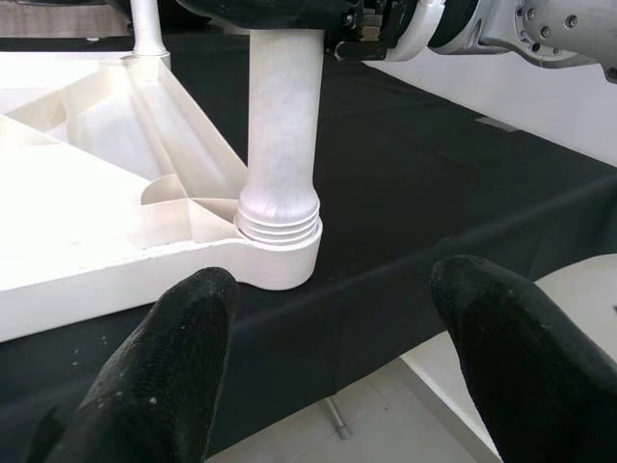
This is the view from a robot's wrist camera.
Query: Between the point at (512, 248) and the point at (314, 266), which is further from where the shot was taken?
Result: point at (512, 248)
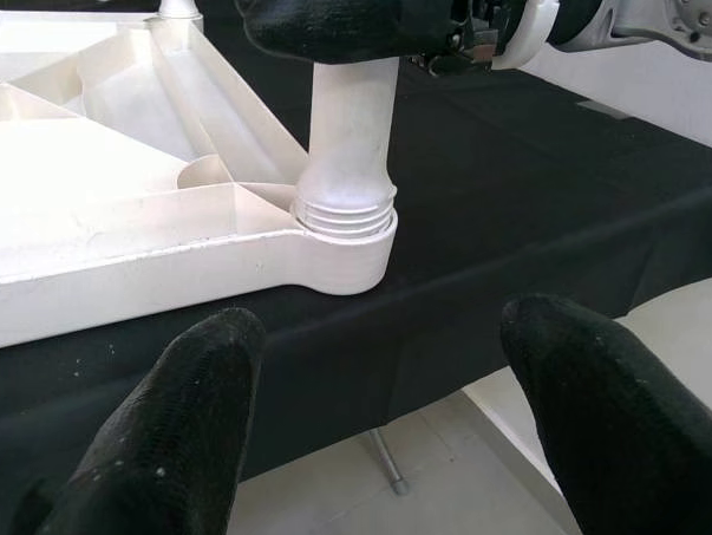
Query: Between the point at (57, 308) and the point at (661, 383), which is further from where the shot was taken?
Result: point at (57, 308)
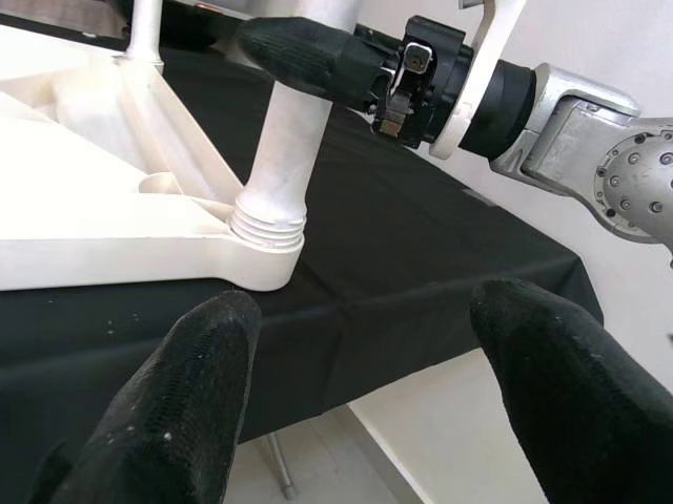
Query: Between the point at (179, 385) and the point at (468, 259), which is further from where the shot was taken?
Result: point at (468, 259)
